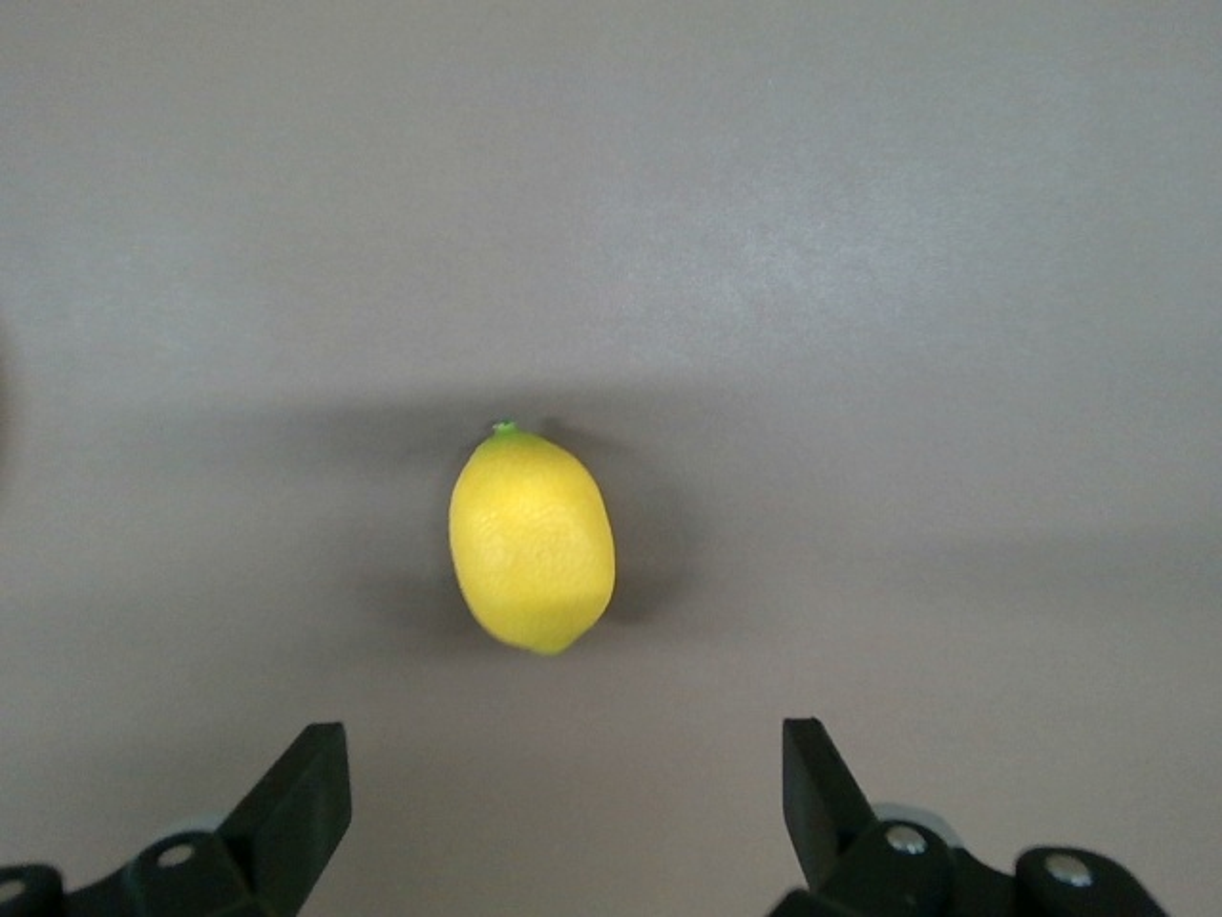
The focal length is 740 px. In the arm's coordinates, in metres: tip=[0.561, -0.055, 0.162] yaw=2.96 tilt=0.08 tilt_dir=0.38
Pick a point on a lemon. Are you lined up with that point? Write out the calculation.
Lemon: at (531, 549)
Going straight down, the gripper lands at: (604, 572)
Gap right in the image ≈ -0.026 m
Gap up in the image ≈ 0.013 m
Image right, in the arm's axes = (cos(yaw), sin(yaw)) = (cos(2.96), sin(2.96)) = (-0.984, 0.181)
Image up, in the arm's axes = (-sin(yaw), cos(yaw)) = (-0.181, -0.984)
Move = gap right · image right + gap up · image up = -0.026 · (-0.984, 0.181) + 0.013 · (-0.181, -0.984) = (0.023, -0.017) m
Goal = tip + move = (0.561, -0.055) + (0.023, -0.017) = (0.584, -0.072) m
Length of the move = √(0.023² + (-0.017)²) = 0.029 m
Lined up (within 0.02 m)? 0.029 ≥ 0.02, so no
